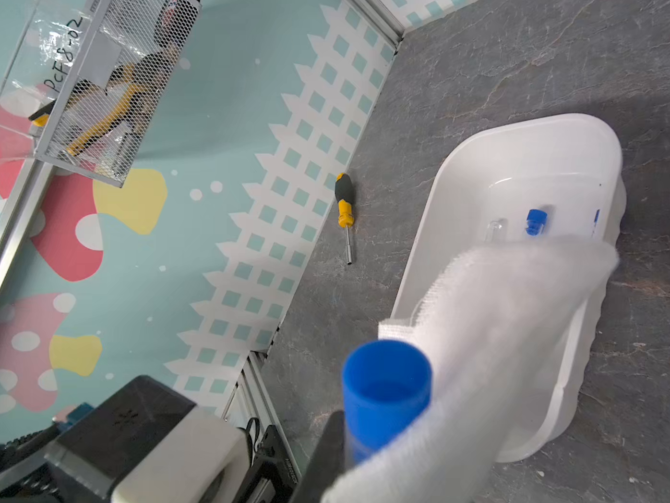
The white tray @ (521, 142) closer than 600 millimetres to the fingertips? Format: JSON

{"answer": true}

